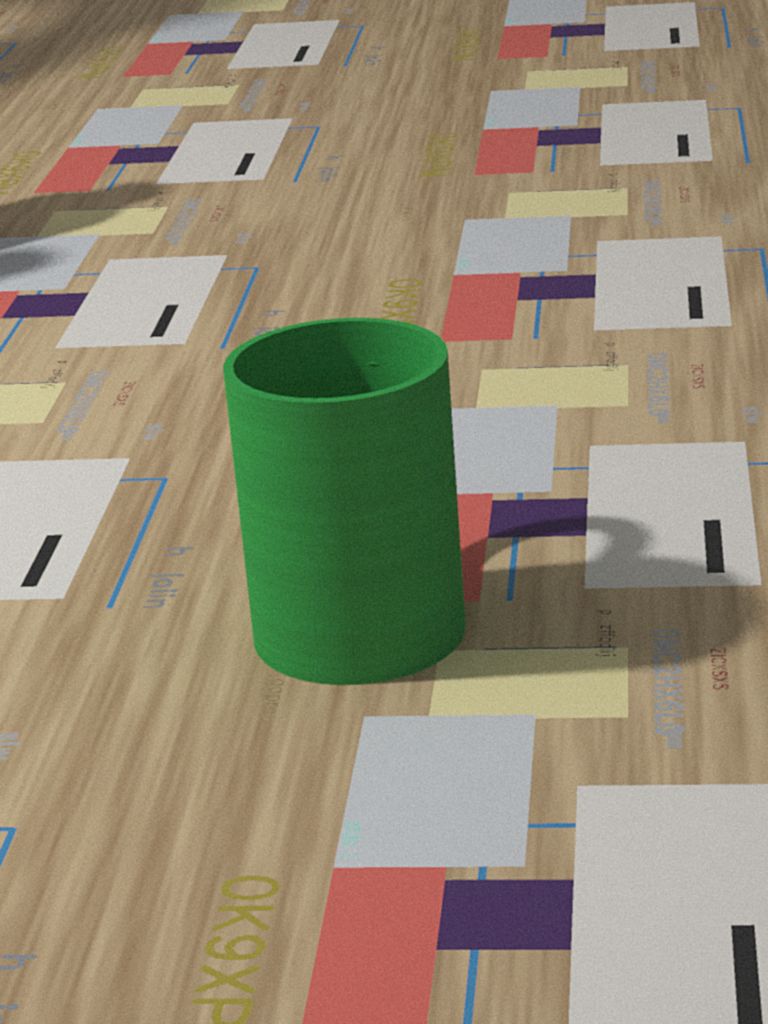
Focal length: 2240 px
> How far back from the lens is the mug @ (347, 498)? Answer in a sentence.
The mug @ (347, 498) lies at roughly 25.1 in from the camera.
> Along the camera's viewing axis, how much farther is pixel (123, 133) than pixel (435, 573)? Answer in a sentence.
Pixel (123, 133) sits deeper in the scene than pixel (435, 573), by 22.2 in.
> How far back from the lens is pixel (446, 673)? Answer in a sentence.
The depth at pixel (446, 673) is 26.2 in.
> For the log: distance between the mug @ (347, 498) and pixel (330, 440)? Answer in a sentence.
Going straight from the mug @ (347, 498) to pixel (330, 440) covers 0.7 in.
> What distance is pixel (458, 605) from the camera at? Answer in a sentence.
The depth at pixel (458, 605) is 26.7 in.
> How far away does pixel (330, 440) sit from the point where this was shot? Answer in a sentence.
The distance between the lens and pixel (330, 440) is 24.8 in.
